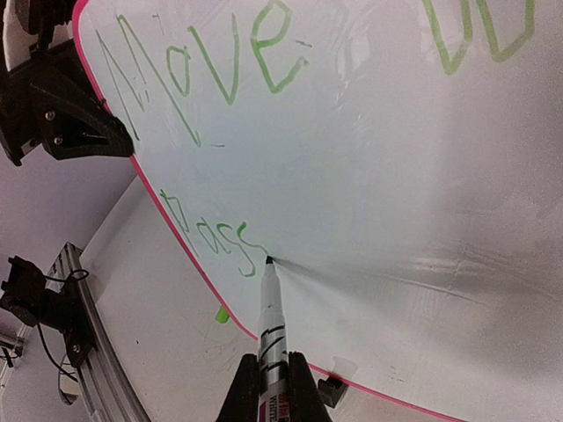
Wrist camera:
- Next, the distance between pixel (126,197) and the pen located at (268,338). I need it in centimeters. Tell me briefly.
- The real-world distance between pixel (126,197) and the pen located at (268,338) is approximately 57.0cm.
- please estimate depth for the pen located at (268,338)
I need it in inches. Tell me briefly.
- Relative to the camera, the pen located at (268,338) sits at a depth of 3.9in.
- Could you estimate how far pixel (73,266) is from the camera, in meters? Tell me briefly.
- From the lens, pixel (73,266) is about 0.523m away.
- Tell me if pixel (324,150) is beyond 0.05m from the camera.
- yes
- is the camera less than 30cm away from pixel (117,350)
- no
